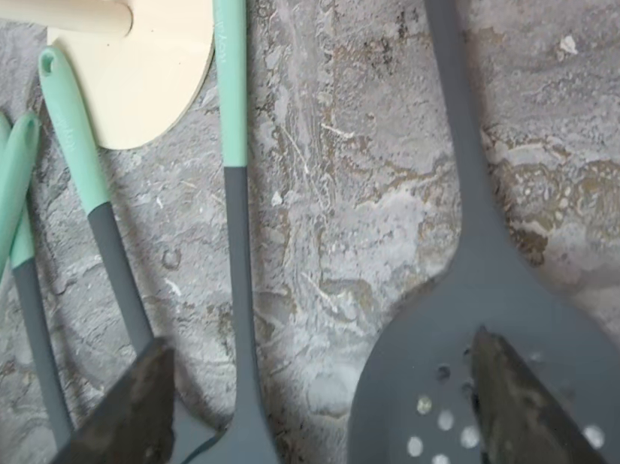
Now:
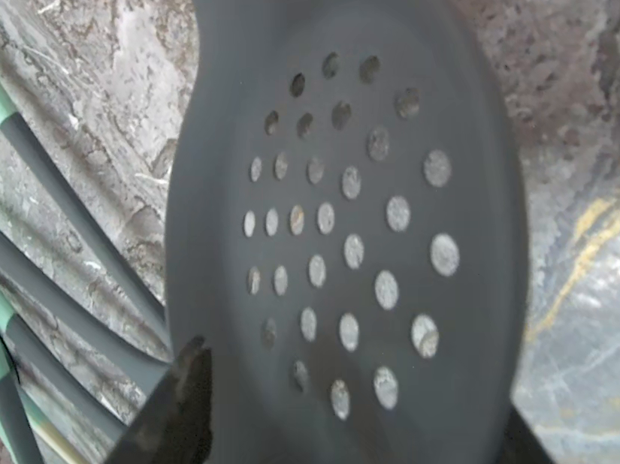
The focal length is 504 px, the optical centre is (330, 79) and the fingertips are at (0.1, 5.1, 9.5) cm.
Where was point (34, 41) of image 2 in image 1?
[296, 132]
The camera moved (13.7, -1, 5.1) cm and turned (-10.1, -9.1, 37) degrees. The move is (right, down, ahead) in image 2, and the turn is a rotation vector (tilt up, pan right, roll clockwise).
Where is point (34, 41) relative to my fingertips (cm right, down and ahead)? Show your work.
Match in image 1: (296, 132)
Lens distortion: small
Corrected for the turn = (296, 132) rotated by (10.1, 9.1, -37) degrees = (382, 33)
Disparity in x = 382 − 34 = 348 px
Pixels from centre = 382 − 330 = 52 px
Depth = (focal length × move right − pixels from centre × move ahead) / disparity = (504 × 13.7 − 52 × 5.1) / 348 = (6904.8 − 265.2) / 348 = 6639.6 / 348 = 19.1 cm
Right of the camera = (x − centre x) × depth / focal length = (34 − 330) × 19.1 / 504 = -11.2 cm
Down from the camera = (y − centre y) × depth / focal length = (41 − 79) × 19.1 / 504 = -1.4 cm
Offset = (right, down, depth) − fingertips = (-11.2, -1.4, 19.1) − (0.1, 5.1, 9.5) = (-11.3, -6.5, 9.6) cm
Between the fingers? no
